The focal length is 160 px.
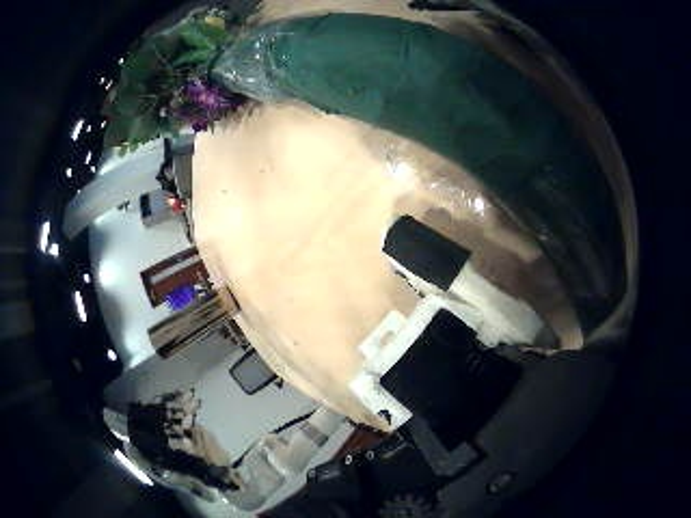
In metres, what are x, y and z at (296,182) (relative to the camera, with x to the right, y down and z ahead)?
(-0.031, -0.051, 0.107)

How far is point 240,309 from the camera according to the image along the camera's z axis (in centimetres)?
43.0

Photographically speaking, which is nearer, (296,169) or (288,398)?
(296,169)

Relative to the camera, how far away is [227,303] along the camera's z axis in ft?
1.275

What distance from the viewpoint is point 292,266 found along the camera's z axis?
0.151m

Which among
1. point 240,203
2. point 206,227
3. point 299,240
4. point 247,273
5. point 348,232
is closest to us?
point 348,232

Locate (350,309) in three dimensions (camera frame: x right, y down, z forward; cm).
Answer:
(0.8, 4.4, 12.7)

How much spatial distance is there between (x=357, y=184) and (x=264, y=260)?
0.487 ft

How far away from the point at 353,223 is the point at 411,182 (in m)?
0.040

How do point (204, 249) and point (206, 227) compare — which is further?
point (204, 249)

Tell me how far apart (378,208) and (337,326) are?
11.7cm

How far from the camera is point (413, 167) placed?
64 millimetres

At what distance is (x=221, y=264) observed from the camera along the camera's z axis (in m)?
0.359

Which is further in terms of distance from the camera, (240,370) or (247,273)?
(240,370)

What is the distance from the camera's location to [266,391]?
61.33 inches

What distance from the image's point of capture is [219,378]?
151.0 cm

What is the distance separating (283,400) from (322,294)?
229.8 centimetres

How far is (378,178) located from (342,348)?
16.6 cm

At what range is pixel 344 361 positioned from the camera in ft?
0.571

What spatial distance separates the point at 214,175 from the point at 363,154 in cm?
24.8

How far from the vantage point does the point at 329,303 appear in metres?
0.141

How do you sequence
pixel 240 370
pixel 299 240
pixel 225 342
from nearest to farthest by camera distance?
pixel 299 240 < pixel 240 370 < pixel 225 342

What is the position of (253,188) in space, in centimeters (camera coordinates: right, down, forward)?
(-8.5, -6.5, 14.2)
